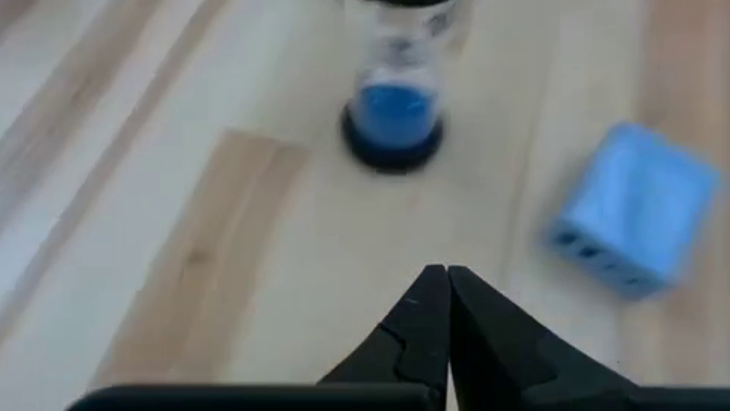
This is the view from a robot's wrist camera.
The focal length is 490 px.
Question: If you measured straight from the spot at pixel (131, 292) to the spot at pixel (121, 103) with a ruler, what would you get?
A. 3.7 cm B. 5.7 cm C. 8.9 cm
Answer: C

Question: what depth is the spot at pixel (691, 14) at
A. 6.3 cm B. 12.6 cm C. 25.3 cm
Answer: C

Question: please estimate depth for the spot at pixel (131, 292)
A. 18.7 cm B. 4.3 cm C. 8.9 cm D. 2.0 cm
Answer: A

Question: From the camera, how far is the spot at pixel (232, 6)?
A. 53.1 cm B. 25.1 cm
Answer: B

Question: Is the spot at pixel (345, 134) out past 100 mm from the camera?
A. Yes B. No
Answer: A

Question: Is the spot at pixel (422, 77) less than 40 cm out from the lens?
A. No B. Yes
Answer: B

